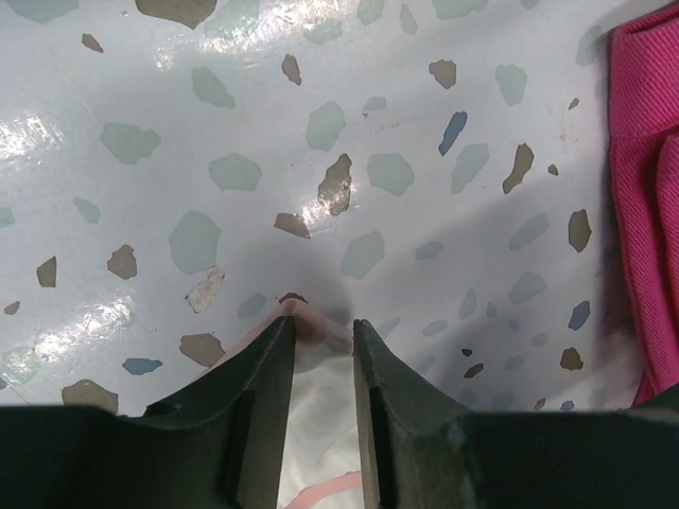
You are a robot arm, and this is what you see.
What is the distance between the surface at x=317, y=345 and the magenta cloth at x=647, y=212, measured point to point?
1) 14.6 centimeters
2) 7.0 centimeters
1
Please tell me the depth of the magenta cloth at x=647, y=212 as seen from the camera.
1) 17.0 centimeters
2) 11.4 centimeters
1
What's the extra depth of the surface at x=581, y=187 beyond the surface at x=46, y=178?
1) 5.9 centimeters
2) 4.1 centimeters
1
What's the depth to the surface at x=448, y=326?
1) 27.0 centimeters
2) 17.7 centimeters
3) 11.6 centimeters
2
